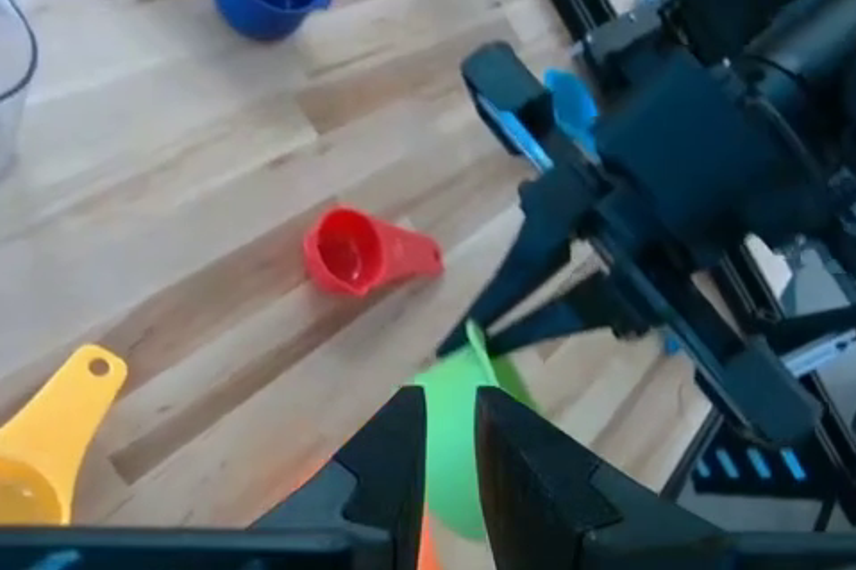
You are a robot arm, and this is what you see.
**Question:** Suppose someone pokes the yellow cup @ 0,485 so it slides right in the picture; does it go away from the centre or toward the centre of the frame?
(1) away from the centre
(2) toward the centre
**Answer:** (2)

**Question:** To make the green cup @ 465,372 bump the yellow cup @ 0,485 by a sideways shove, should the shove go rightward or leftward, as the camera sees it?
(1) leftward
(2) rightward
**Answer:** (1)

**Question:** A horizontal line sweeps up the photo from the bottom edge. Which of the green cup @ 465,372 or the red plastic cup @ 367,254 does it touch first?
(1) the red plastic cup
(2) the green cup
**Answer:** (2)

